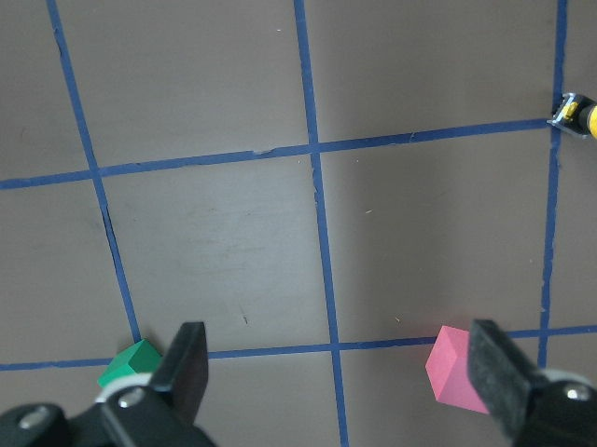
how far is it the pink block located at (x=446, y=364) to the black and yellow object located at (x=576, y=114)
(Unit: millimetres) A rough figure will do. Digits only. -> 274
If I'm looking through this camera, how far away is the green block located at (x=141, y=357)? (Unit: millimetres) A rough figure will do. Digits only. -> 503
